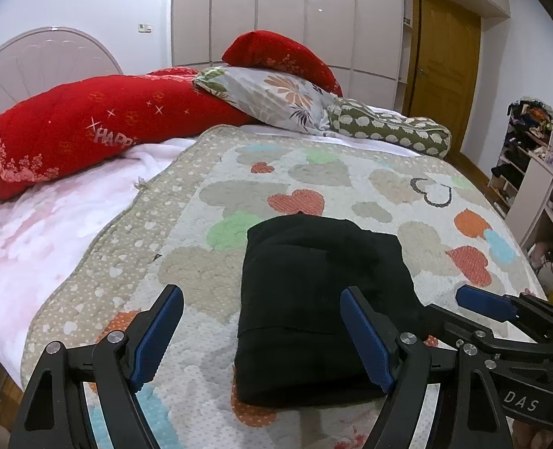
**How far is the pants at (319, 298) from where the picture was taken? Roughly is fine.**
18 cm.

**Who's closer to the camera, point (95, 158) or the pillows at (82, 123)?**
The pillows at (82, 123), I think.

**Tell me how far into the scene the quilt at (195, 224) sits, measured from the camera. Roughly is fine.**
It's roughly 32 cm from the lens.

**Need the farther of point (321, 28) and point (427, 354) from the camera.**
Point (321, 28) sits farther back.

**Give me the range from the camera to point (299, 97). Roughly is fine.**
Approximately 68 cm.

